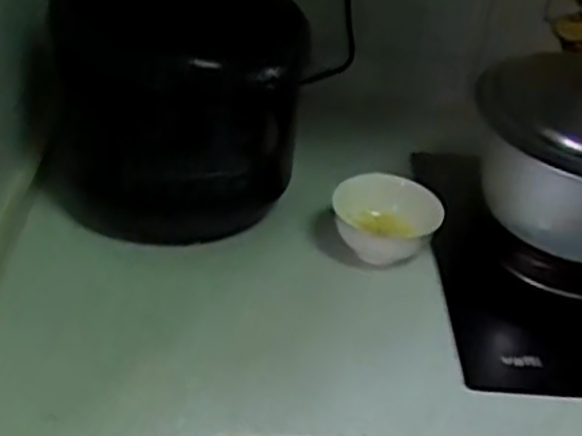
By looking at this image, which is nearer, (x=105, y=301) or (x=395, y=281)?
(x=105, y=301)

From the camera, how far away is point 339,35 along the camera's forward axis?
1.025 metres

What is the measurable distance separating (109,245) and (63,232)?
0.052 meters

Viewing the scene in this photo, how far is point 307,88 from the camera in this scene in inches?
45.07

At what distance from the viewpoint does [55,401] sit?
696 millimetres

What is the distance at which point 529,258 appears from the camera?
0.898m

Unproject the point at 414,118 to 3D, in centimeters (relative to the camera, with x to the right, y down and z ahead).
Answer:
(18.5, -15.0, 118.0)

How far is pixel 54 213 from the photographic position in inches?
35.59

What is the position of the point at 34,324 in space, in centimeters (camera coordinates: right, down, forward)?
(-24.5, 10.1, 75.0)

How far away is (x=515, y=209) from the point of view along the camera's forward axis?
85.0 centimetres

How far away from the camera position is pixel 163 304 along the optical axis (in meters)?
0.802

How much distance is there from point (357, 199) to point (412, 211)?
0.067m

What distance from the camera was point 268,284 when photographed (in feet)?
2.809

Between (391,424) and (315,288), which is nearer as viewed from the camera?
(391,424)

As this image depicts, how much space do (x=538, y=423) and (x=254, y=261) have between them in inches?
13.30

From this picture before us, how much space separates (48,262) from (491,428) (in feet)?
1.546

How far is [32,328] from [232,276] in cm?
21.2

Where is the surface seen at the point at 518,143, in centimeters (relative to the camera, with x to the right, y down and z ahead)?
(22.9, -7.5, 78.7)

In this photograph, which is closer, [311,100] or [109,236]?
[109,236]

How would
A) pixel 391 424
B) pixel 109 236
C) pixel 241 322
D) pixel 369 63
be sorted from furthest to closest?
pixel 369 63
pixel 109 236
pixel 241 322
pixel 391 424

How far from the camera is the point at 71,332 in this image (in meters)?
0.752

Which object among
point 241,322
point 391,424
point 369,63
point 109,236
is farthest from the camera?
point 369,63

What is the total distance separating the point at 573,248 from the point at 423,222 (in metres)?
0.162
